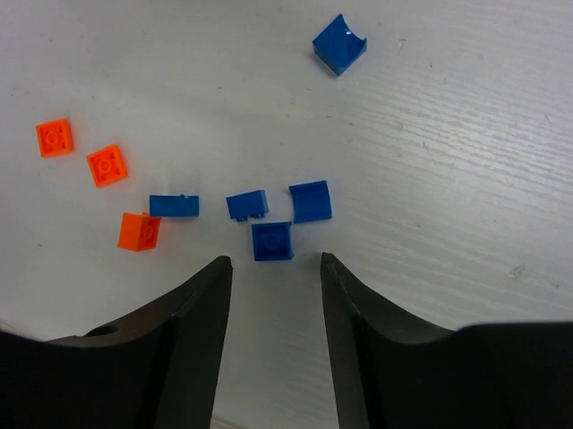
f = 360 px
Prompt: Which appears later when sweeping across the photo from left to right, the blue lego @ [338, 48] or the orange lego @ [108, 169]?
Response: the blue lego

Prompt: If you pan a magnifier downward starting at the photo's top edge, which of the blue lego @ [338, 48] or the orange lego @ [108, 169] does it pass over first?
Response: the blue lego

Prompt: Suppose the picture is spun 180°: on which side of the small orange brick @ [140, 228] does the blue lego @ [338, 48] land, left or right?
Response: left

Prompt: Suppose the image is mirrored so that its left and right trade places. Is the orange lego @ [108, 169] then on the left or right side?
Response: right

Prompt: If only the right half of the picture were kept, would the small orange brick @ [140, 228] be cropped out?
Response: yes

